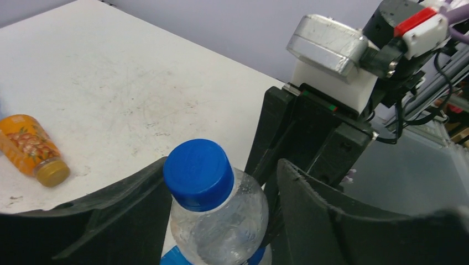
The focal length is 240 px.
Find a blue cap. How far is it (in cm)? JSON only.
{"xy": [197, 171], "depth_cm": 10.9}
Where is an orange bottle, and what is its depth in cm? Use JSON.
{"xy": [28, 148], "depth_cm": 34.0}
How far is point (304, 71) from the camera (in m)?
0.19
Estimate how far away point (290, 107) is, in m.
0.19
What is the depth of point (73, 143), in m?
0.42
